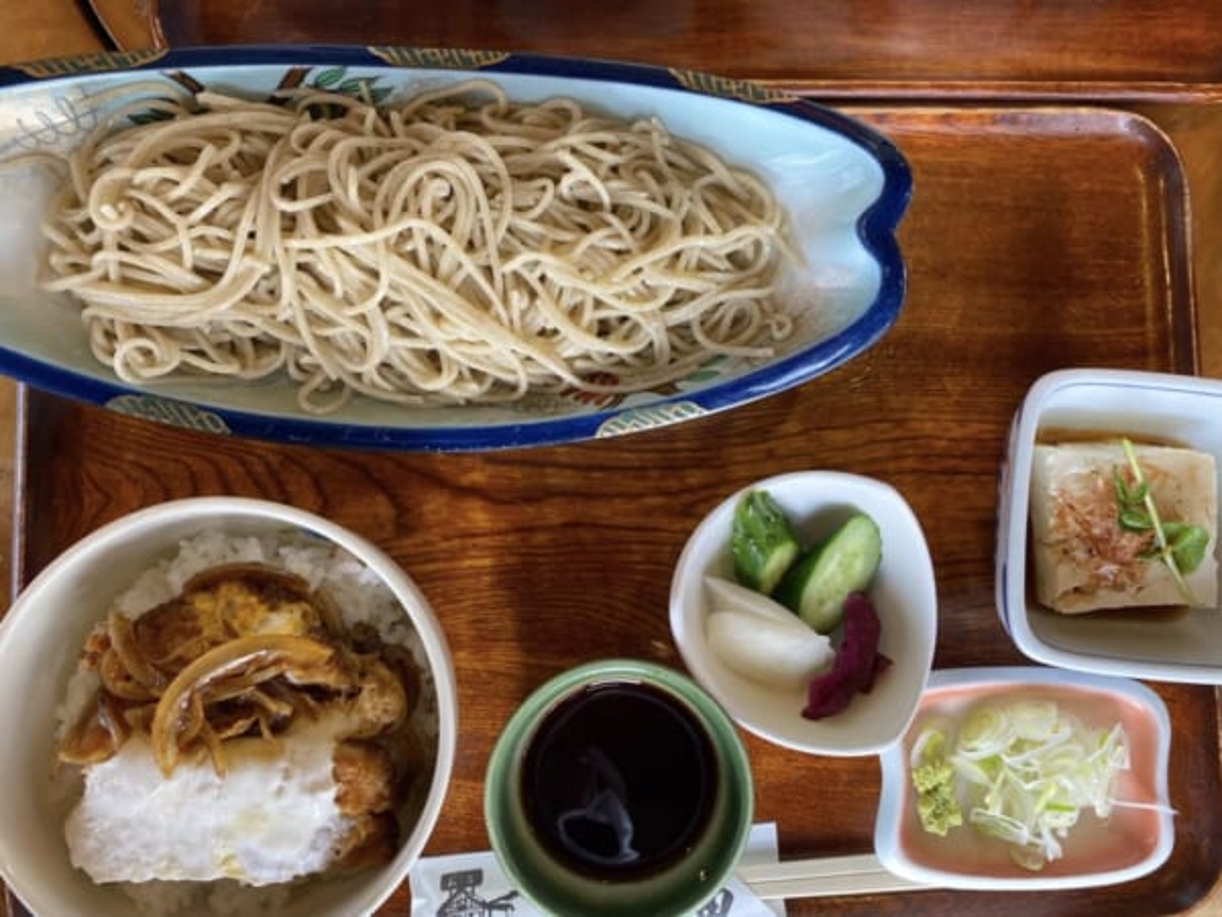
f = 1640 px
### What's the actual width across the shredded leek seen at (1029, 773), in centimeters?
6.5 centimeters.

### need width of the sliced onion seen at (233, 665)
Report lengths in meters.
0.014 meters.

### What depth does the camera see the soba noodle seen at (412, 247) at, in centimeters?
53.6 centimeters.

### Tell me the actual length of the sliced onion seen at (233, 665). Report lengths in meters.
0.054 meters.

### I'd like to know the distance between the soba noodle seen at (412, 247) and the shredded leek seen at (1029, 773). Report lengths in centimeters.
26.2 centimeters.

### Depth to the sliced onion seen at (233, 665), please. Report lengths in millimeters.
469 millimeters.

